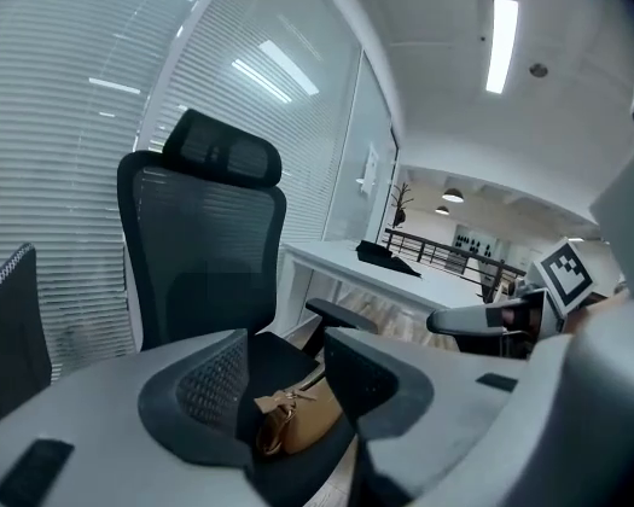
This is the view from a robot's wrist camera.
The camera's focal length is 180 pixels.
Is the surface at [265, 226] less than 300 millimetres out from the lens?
No.
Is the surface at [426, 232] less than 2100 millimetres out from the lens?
No.
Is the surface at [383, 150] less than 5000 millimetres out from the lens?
Yes.
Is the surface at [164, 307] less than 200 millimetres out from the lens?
No.
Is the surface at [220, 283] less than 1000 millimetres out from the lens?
Yes.
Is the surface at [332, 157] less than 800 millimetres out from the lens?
No.
